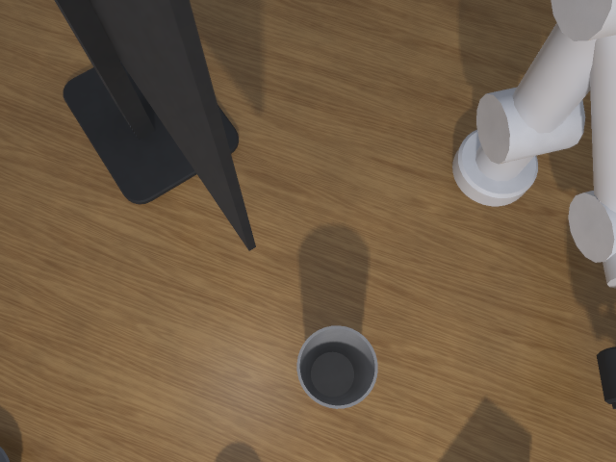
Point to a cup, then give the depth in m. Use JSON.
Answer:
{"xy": [337, 367], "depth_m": 0.641}

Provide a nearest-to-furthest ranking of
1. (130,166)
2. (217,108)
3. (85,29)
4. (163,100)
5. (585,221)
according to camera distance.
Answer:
(217,108), (163,100), (85,29), (585,221), (130,166)

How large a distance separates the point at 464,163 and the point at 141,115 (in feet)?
1.35

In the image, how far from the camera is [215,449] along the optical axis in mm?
615

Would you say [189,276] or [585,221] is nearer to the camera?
[585,221]

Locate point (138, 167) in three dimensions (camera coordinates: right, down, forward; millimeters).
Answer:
(-222, -82, 716)

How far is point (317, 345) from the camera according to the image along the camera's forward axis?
59.4 centimetres

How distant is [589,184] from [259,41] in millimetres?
495

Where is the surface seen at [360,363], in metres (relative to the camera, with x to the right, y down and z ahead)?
(0.058, 0.146, 0.605)

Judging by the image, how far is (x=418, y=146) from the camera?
0.74 m

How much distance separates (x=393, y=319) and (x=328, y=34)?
1.386 feet

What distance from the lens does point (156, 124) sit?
73.7 cm

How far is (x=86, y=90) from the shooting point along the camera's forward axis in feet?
2.47

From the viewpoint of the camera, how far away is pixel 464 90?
2.527 ft

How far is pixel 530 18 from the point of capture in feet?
2.66

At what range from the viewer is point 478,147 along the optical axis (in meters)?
0.69

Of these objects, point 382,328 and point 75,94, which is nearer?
point 382,328

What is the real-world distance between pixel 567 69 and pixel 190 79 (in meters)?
0.36
